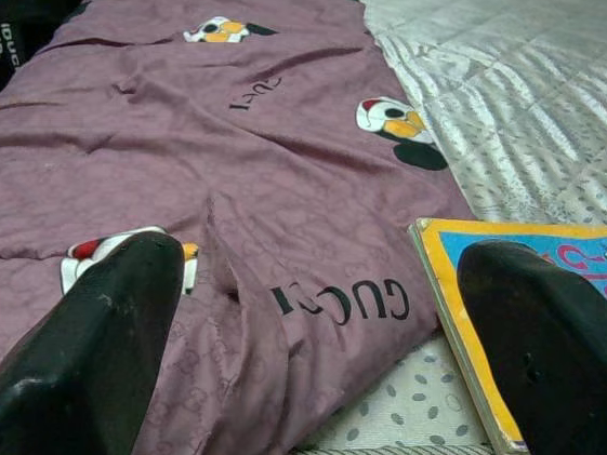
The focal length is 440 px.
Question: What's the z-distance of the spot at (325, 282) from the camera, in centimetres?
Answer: Depth: 25.5cm.

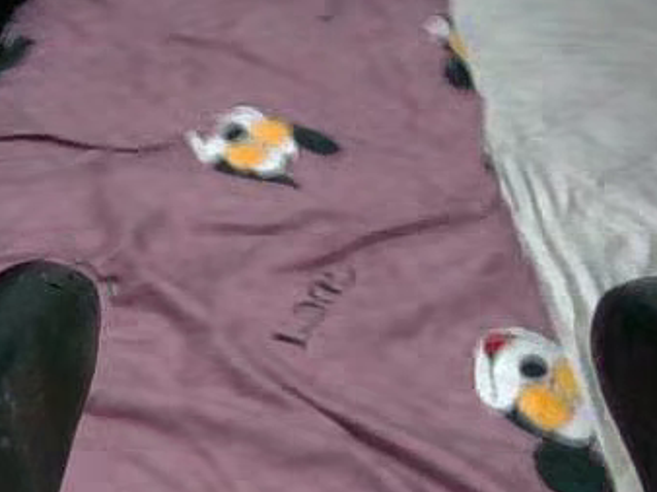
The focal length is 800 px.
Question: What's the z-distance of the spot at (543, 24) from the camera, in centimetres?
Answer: Depth: 102.3cm.

